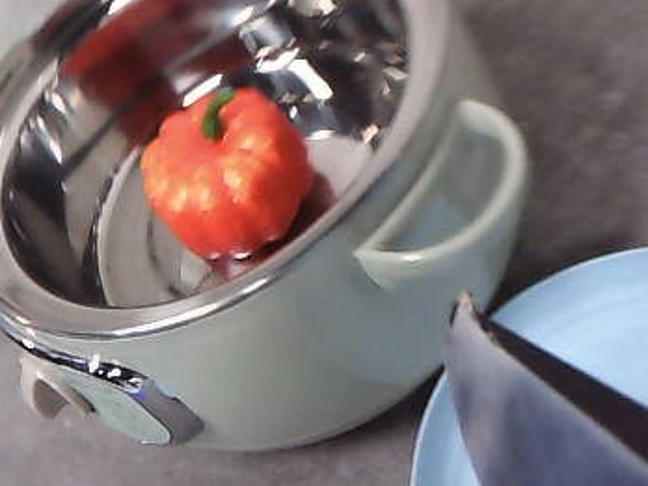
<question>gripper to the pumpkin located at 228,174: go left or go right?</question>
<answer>right</answer>
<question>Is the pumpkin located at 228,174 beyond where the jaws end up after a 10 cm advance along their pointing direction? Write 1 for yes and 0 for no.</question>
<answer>1</answer>
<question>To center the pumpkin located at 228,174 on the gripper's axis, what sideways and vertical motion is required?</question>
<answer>right 1.2 cm / down 6.4 cm</answer>
